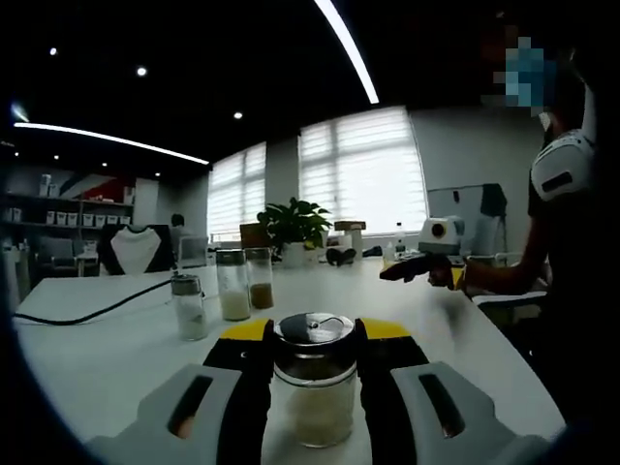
- Camera distance of the upright seasoning bottle @ 313,383? (in centimeters) Round it. Tell me briefly. If something is missing from the image, reply "n/a".
- 8 centimetres, roughly.
